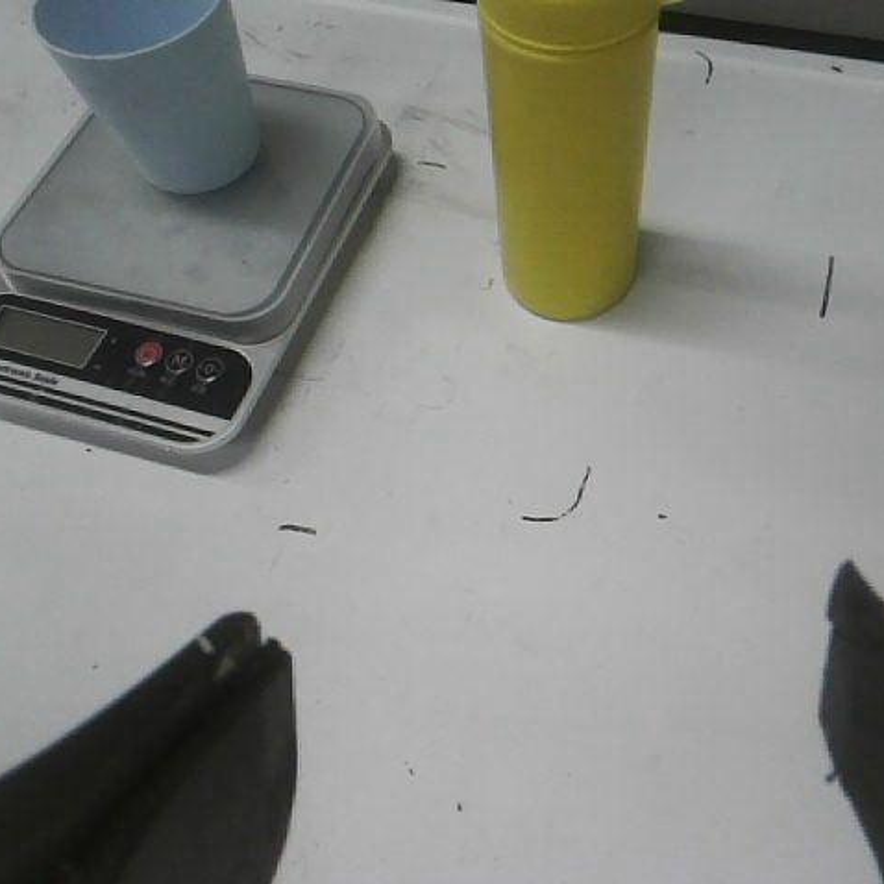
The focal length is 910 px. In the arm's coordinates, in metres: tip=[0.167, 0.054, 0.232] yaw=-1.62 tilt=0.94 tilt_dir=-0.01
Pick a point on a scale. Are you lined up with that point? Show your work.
Scale: pixel (134, 322)
Going straight down, the gripper lands: below the image
Error right in the image ≈ -0.191 m
Error up in the image ≈ 0.222 m
Image right, in the arm's axes = (cos(yaw), sin(yaw)) = (cos(-1.62), sin(-1.62)) = (-0.049, -0.999)
Image up, in the arm's axes = (-sin(yaw), cos(yaw)) = (0.999, -0.049)
Move = error right × image right + error up × image up = -0.191 × (-0.049, -0.999) + 0.222 × (0.999, -0.049) = (0.231, 0.180) m
Goal = tip + move = (0.167, 0.054) + (0.231, 0.180) = (0.398, 0.234) m
Length of the move = √(0.231² + 0.180²) = 0.293 m
Lined up (within 0.02 m)? 0.293 ≥ 0.02, so no
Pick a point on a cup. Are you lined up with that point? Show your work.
Cup: pixel (158, 69)
Going straight down, the gripper lands: below the image
Error right in the image ≈ -0.151 m
Error up in the image ≈ 0.268 m
Image right, in the arm's axes = (cos(yaw), sin(yaw)) = (cos(-1.62), sin(-1.62)) = (-0.049, -0.999)
Image up, in the arm's axes = (-sin(yaw), cos(yaw)) = (0.999, -0.049)
Move = error right × image right + error up × image up = -0.151 × (-0.049, -0.999) + 0.268 × (0.999, -0.049) = (0.275, 0.138) m
Goal = tip + move = (0.167, 0.054) + (0.275, 0.138) = (0.442, 0.192) m
Length of the move = √(0.275² + 0.138²) = 0.308 m
Lined up (within 0.02 m)? 0.308 ≥ 0.02, so no
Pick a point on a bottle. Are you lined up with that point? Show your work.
Bottle: pixel (568, 63)
Going straight down, the gripper lands: below the image
Error right in the image ≈ 0.005 m
Error up in the image ≈ 0.232 m
Image right, in the arm's axes = (cos(yaw), sin(yaw)) = (cos(-1.62), sin(-1.62)) = (-0.049, -0.999)
Image up, in the arm's axes = (-sin(yaw), cos(yaw)) = (0.999, -0.049)
Move = error right × image right + error up × image up = 0.005 × (-0.049, -0.999) + 0.232 × (0.999, -0.049) = (0.232, -0.016) m
Goal = tip + move = (0.167, 0.054) + (0.232, -0.016) = (0.399, 0.038) m
Length of the move = √(0.232² + (-0.016)²) = 0.233 m
Lined up (within 0.02 m)? 0.233 ≥ 0.02, so no
